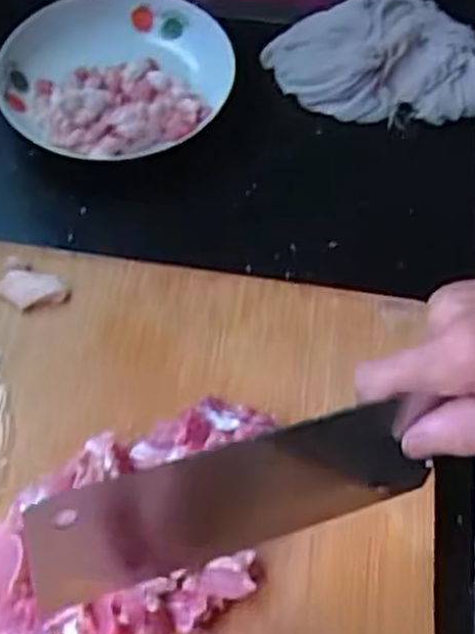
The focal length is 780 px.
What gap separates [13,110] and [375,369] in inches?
14.04

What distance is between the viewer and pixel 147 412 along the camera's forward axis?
16.92 inches

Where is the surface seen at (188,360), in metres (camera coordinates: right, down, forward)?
(-0.029, 0.025, 0.448)

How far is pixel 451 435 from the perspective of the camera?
31.5cm

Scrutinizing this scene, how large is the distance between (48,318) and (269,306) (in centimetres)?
13.3

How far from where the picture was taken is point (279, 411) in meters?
0.431

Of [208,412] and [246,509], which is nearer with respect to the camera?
[246,509]

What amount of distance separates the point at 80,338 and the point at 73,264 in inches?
2.09

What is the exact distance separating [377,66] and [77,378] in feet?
1.041

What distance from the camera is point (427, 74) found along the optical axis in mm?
569

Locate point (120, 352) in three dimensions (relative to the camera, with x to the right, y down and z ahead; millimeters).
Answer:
(-68, 21, 450)

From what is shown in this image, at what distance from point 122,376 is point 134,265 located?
73 mm

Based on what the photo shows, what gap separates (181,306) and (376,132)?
213 mm

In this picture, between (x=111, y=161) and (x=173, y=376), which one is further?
(x=111, y=161)

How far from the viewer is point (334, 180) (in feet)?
1.812

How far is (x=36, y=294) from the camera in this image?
0.460 m

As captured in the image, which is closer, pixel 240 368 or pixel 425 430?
pixel 425 430

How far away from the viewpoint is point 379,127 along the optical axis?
1.878ft

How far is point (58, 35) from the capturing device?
1.918 feet

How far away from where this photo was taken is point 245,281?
18.69 inches

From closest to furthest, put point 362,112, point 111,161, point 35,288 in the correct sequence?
point 35,288, point 111,161, point 362,112

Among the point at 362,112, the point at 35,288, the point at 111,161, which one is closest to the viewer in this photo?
the point at 35,288

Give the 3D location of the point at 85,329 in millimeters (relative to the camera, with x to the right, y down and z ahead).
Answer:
(-91, 7, 456)
